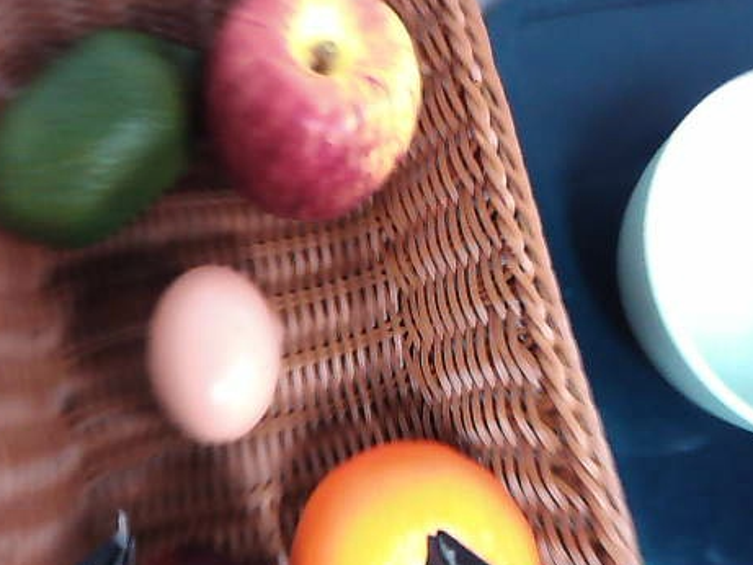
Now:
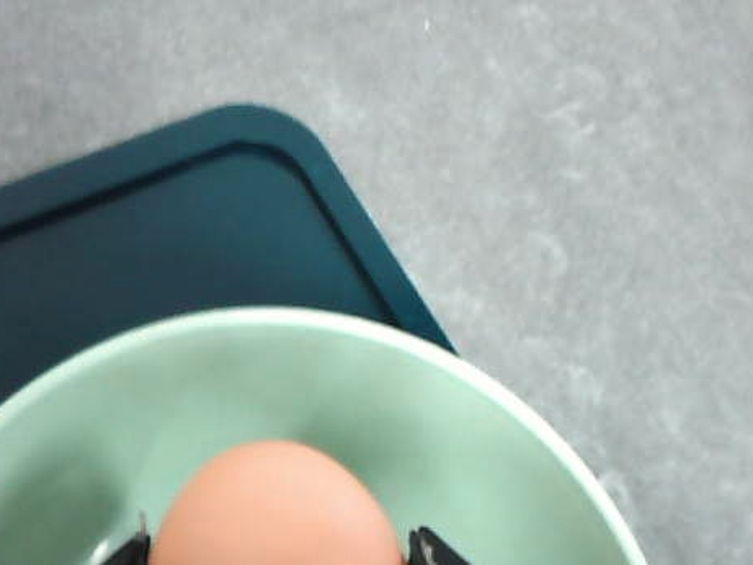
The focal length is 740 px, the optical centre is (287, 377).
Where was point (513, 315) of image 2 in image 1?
out of view
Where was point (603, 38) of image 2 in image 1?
out of view
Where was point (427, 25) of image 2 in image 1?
out of view
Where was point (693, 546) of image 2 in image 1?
out of view
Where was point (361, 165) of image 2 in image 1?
out of view
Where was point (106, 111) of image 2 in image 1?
out of view
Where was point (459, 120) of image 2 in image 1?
out of view
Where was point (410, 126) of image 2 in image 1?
out of view
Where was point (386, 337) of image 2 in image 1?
out of view
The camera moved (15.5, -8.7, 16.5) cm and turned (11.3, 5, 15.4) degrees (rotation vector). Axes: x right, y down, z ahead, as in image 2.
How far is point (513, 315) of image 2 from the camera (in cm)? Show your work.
Same point in image 1: out of view, so can't triangulate
Estimated depth ≈ 21.7 cm
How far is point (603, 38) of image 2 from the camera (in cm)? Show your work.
Same point in image 1: out of view, so can't triangulate
Estimated depth ≈ 25.8 cm
